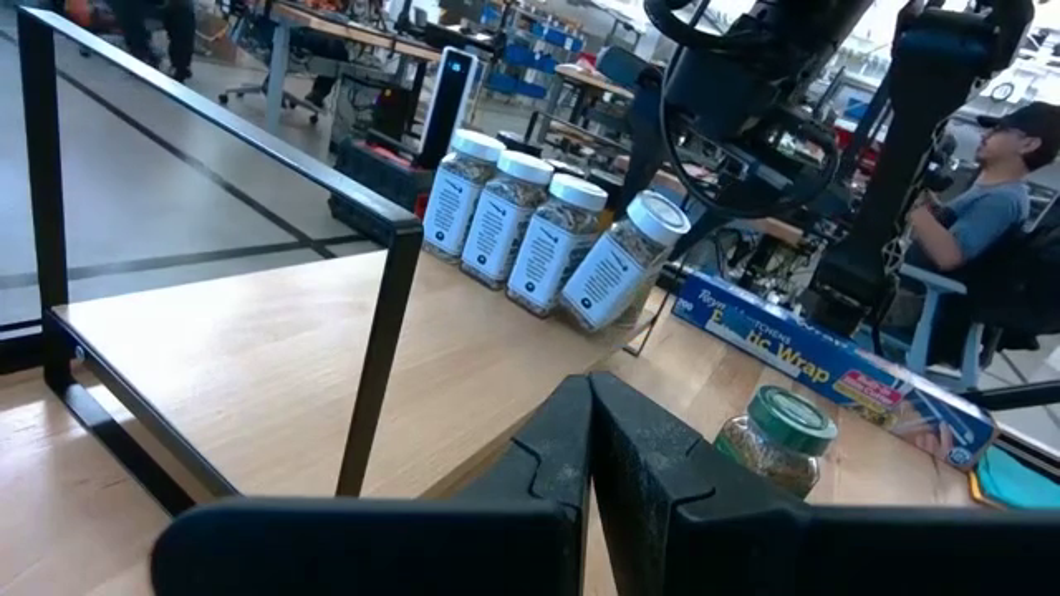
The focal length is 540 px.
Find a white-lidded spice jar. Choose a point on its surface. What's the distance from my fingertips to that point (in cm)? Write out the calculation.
Where the fingertips would meet: pixel (583, 396), depth ≈ 11.0 cm
White-lidded spice jar: pixel (466, 168), depth ≈ 43.4 cm
Ahead = object depth - fingertip depth = 43.4 - 11.0 = 32.4 cm
Right of the fingertips ≈ -6.5 cm
Down from the fingertips ≈ -12.8 cm
Total distance = √(ahead² + right² + down²) = √(32.4² + (-6.5)² + (-12.8)²) = 35.4 cm
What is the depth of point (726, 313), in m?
0.645
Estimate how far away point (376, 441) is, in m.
0.265
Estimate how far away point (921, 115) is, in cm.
48.9
